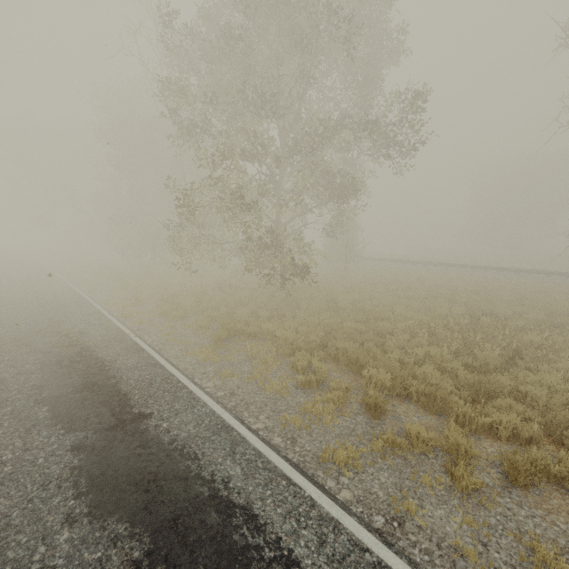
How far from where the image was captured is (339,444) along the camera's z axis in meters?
5.09

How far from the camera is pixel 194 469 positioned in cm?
429

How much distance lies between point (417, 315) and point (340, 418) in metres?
8.12

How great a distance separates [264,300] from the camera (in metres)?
15.2

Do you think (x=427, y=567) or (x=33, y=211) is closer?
(x=427, y=567)

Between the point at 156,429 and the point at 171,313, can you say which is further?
the point at 171,313

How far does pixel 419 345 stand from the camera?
9.09 m

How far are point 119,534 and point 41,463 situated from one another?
2.01 metres

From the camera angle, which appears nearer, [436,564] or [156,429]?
[436,564]

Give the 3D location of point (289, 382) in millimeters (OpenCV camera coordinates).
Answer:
(124, 2482, 7188)

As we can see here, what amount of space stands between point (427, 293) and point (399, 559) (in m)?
15.1

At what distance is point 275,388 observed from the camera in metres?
6.77

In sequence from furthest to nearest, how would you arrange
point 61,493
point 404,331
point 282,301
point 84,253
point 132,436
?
point 84,253 > point 282,301 > point 404,331 > point 132,436 > point 61,493

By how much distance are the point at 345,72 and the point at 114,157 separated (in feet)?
60.9

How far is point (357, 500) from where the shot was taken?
4051 millimetres

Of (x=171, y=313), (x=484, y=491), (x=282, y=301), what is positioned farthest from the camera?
(x=282, y=301)

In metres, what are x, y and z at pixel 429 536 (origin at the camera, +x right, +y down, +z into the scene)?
(1.83, 3.18, 3.59)

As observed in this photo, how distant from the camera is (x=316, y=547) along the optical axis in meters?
3.29

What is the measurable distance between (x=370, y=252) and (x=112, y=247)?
3492 cm

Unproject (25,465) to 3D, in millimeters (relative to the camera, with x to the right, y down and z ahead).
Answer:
(-3879, 2708, 4258)

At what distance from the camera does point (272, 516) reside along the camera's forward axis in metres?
3.63

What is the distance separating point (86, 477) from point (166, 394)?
225cm

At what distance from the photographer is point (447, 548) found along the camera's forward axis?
11.4ft
